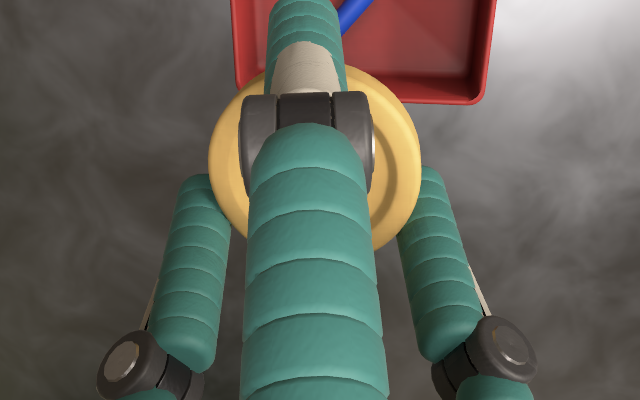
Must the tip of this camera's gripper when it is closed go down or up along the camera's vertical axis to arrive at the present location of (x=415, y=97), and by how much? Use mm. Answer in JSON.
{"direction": "up", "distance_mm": 47}

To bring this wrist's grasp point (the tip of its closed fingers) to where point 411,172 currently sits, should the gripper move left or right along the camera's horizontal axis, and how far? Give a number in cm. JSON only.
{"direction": "right", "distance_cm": 2.1}

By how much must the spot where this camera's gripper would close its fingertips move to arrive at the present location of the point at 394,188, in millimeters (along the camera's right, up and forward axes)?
(18, -3, -3)

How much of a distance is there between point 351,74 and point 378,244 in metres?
0.038

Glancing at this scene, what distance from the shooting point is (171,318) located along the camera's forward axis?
0.379 ft

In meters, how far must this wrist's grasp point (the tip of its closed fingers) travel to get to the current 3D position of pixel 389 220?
0.020

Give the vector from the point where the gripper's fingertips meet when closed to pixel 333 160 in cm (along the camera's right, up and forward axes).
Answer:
(0.4, -0.2, -6.5)

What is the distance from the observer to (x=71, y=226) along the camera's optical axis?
0.436 m

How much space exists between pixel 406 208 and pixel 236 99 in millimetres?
43

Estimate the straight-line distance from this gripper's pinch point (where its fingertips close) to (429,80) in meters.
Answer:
0.229

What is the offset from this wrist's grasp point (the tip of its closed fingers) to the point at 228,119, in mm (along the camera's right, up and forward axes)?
(-17, 11, -6)

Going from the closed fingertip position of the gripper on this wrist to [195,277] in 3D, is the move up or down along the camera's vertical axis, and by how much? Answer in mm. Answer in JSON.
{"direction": "down", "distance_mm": 22}

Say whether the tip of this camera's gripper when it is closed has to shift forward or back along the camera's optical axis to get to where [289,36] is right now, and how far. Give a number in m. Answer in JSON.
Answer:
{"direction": "back", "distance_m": 0.030}

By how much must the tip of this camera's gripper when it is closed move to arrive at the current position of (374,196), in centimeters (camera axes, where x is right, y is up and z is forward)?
(1.4, -0.5, 0.1)

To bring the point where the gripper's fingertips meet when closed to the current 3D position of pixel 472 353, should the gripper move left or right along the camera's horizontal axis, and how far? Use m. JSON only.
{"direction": "right", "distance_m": 0.030}

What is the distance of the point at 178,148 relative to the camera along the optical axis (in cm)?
39.7

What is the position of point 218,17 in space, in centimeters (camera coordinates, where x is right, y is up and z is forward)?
(-5.9, 10.6, 35.4)

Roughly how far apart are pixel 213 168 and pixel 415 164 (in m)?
0.043

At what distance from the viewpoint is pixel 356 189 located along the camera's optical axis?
6.7 centimetres

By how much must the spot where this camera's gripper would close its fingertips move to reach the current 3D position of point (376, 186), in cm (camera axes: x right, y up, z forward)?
(1.4, -0.3, -0.1)
